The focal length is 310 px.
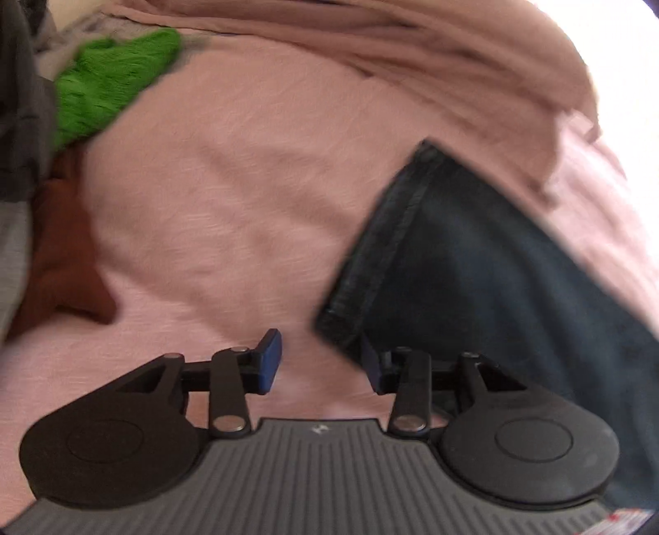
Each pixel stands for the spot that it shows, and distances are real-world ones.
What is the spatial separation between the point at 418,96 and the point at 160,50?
272 millimetres

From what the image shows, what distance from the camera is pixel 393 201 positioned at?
174 millimetres

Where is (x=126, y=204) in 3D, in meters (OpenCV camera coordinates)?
(-0.122, -0.041, 0.160)

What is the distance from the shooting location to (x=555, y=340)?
0.148 metres

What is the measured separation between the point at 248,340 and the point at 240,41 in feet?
1.063

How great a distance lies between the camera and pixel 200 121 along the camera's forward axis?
19.6cm

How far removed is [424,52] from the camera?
0.833ft

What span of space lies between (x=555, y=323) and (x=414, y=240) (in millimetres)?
111

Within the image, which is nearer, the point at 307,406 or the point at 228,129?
the point at 307,406

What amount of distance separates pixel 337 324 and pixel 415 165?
0.120m

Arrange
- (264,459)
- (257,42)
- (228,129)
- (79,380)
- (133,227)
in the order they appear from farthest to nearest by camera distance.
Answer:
1. (257,42)
2. (228,129)
3. (133,227)
4. (79,380)
5. (264,459)

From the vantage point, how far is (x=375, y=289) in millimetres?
154

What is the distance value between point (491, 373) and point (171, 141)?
0.747 ft

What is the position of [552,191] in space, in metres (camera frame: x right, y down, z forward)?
(0.211, -0.073, 0.219)

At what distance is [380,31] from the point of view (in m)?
0.256

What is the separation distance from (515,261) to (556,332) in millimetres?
55

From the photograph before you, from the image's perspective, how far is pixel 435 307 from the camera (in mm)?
151

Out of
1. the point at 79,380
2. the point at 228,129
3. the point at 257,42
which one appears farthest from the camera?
the point at 257,42

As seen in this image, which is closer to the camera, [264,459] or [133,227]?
[264,459]

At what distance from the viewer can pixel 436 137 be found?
0.714ft

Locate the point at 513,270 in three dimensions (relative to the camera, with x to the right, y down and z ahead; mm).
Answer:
(116, 0, 161)

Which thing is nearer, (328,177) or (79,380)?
(79,380)

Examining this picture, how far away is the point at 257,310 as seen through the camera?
0.142 metres
